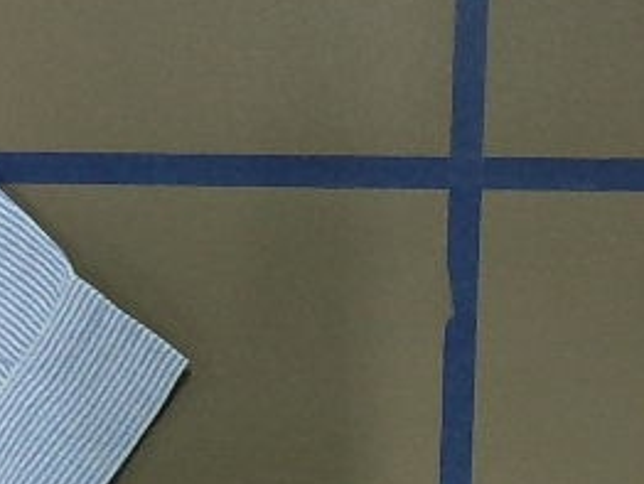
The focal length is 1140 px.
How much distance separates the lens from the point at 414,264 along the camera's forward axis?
0.35 metres

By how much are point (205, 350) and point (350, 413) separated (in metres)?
0.05

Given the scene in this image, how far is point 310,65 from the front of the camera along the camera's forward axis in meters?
0.36

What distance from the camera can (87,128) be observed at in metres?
0.37

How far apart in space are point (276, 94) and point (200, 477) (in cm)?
12.1

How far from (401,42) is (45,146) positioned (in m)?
0.12

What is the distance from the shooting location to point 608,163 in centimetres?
34.4

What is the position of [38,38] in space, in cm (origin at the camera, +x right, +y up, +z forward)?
(-8.9, 6.3, 37.4)

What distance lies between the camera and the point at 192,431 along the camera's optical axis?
1.156ft

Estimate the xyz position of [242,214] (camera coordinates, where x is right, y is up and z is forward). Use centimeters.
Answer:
(-2.5, 0.8, 35.8)

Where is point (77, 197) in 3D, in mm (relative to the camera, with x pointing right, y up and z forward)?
(-76, 13, 367)

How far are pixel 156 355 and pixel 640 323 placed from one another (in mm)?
148

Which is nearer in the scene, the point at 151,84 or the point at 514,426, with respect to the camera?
the point at 514,426

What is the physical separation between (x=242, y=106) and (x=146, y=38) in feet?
0.12

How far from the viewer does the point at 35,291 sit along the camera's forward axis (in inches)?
14.30

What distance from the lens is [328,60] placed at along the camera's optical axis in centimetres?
36.0

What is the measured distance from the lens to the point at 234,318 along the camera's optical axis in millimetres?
355

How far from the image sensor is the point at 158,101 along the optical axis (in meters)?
0.37

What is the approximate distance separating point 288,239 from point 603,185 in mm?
97
